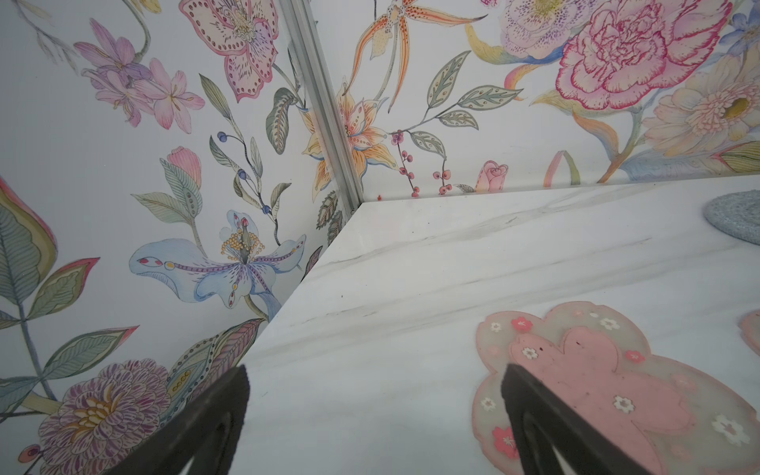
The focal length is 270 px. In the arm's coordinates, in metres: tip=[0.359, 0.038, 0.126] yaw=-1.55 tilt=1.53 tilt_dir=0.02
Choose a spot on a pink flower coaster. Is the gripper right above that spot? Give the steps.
Pink flower coaster: at (666, 411)
Where the gripper would land: below the image
Error right in the image ≈ 0.155 m
Error up in the image ≈ 0.033 m
Image right, in the arm's axes = (cos(yaw), sin(yaw)) = (cos(-1.55), sin(-1.55)) = (0.021, -1.000)
Image up, in the arm's axes = (-sin(yaw), cos(yaw)) = (1.000, 0.021)
Move = error right * image right + error up * image up = 0.155 * (0.021, -1.000) + 0.033 * (1.000, 0.021) = (0.036, -0.154) m
Target = tip + move = (0.359, 0.038) + (0.036, -0.154) = (0.395, -0.116) m
Distance to move = sqrt(0.036^2 + (-0.154)^2) = 0.158 m
Lined up (within 0.02 m)? 0.158 >= 0.02, so no
